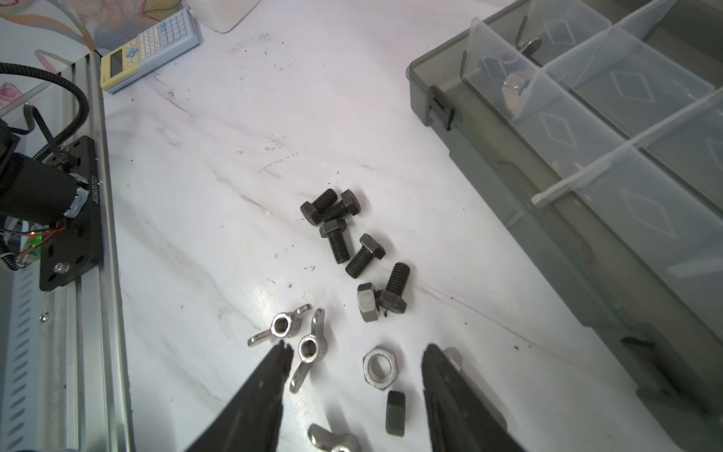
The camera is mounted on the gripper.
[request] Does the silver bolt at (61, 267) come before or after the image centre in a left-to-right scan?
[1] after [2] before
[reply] [2]
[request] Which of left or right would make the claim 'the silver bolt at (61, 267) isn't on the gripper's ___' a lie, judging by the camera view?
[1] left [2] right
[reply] [1]
